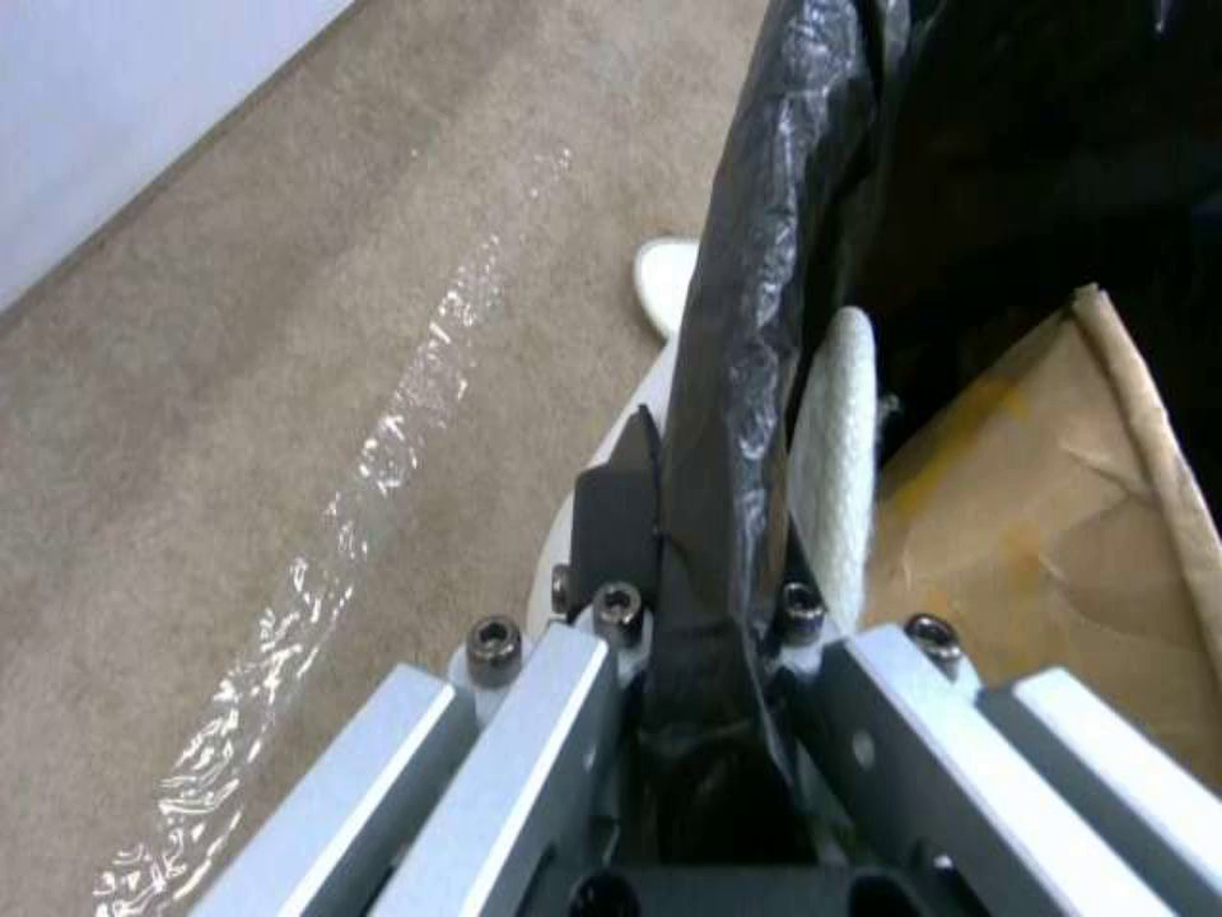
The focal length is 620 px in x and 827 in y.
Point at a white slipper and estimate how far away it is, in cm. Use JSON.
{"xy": [663, 265], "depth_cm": 64.6}
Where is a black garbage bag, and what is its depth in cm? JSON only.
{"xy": [948, 163], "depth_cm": 17.4}
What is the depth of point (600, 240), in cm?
64.2
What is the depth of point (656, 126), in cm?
73.1
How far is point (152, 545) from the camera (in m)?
0.42
